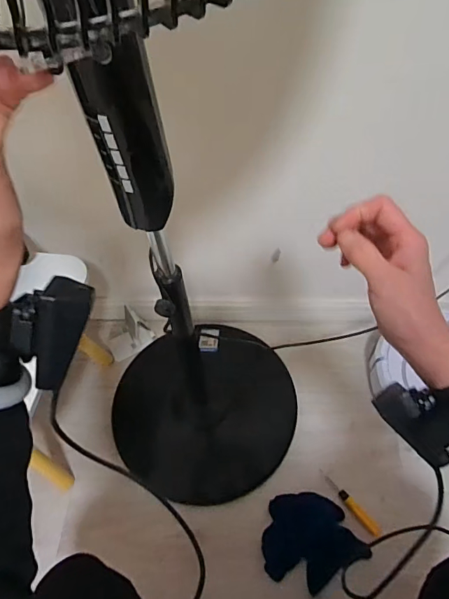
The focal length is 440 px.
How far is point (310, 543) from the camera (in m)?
0.761
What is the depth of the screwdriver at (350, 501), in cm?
79.5
